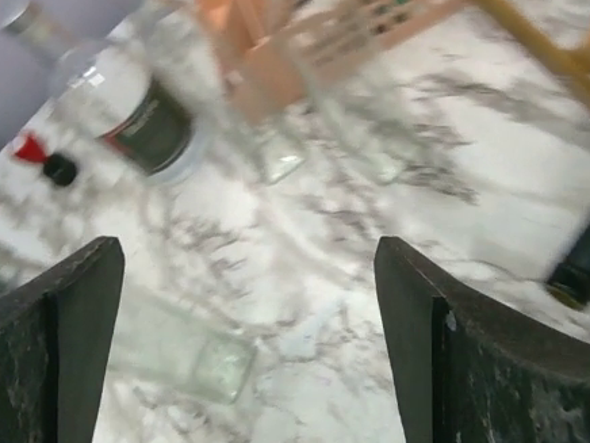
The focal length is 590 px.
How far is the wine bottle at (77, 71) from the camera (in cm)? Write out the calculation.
Actual span: about 22.4 cm
Endpoints: (4, 21), (201, 156)
Span in pixels = sqrt((201 - 4)^2 + (156 - 21)^2) = 239 px
Distance = focal length * actual span / span in pixels = 590 * 22.4 / 239 = 55.3 cm
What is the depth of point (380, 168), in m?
0.521
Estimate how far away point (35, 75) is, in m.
0.812
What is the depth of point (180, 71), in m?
0.698
